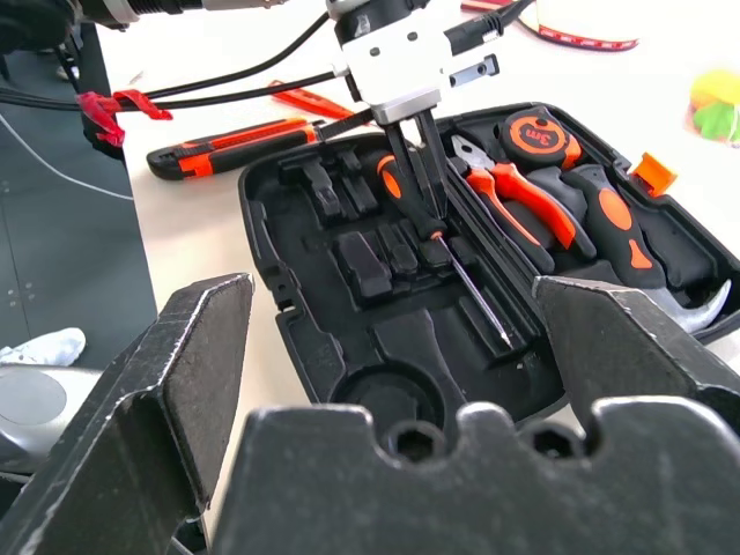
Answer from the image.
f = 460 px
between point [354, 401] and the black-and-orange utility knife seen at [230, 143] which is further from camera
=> the black-and-orange utility knife seen at [230, 143]
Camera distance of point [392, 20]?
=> 241 mm
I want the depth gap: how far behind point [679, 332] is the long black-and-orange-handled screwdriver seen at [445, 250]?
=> 219 mm
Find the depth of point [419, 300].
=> 272 mm
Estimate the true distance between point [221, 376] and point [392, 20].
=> 228 mm
